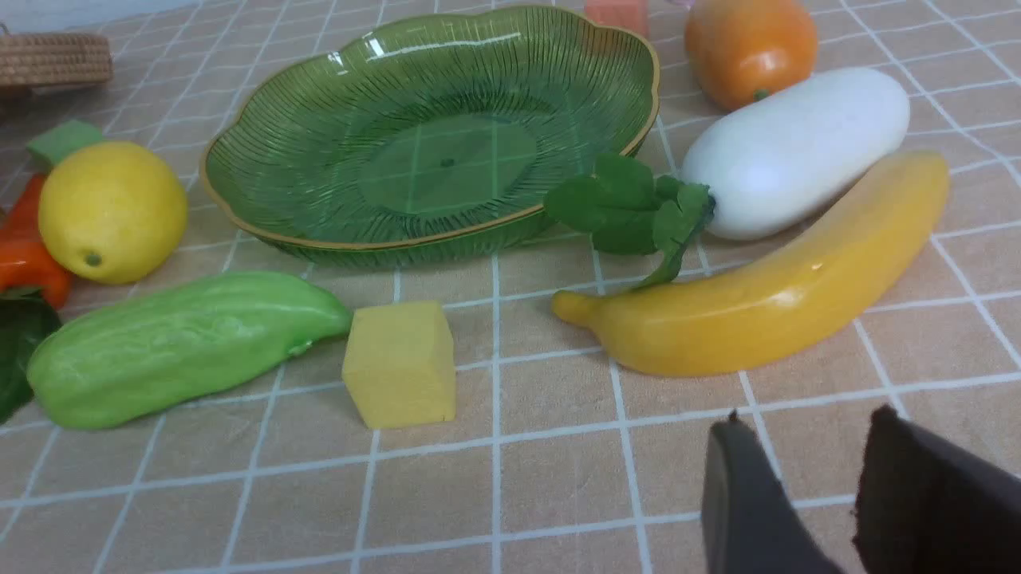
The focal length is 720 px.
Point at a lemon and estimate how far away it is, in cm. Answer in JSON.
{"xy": [112, 200], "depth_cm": 35.5}
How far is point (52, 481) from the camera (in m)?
0.298
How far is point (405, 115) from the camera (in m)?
0.479
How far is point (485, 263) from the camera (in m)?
0.354
